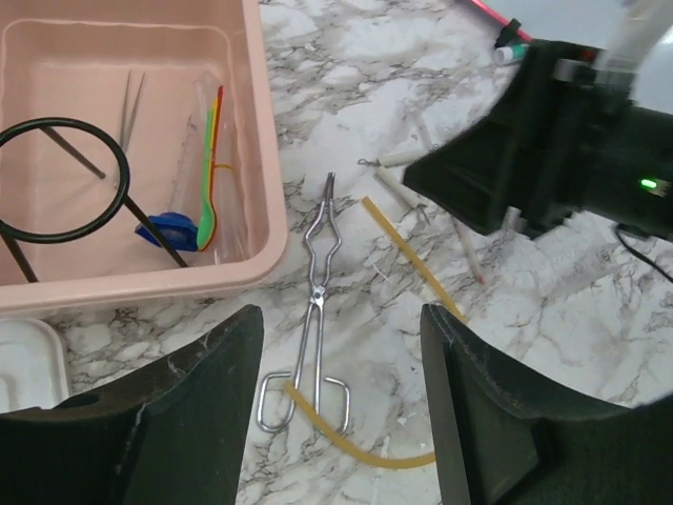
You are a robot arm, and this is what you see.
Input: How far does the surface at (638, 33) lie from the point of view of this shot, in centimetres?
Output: Relative to the camera, the surface at (638, 33) sits at a depth of 19.2 cm.
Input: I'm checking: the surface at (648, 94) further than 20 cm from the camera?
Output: Yes
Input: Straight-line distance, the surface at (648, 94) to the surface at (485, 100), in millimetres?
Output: The distance of the surface at (648, 94) from the surface at (485, 100) is about 195 mm.
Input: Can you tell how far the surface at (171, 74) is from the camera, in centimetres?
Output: The camera is separated from the surface at (171, 74) by 45.2 cm.
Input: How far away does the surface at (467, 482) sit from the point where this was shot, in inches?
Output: Measured from the camera, the surface at (467, 482) is 3.4 in away.
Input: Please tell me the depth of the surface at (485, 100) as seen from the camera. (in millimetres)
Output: From where the picture was taken, the surface at (485, 100) is about 525 mm away.
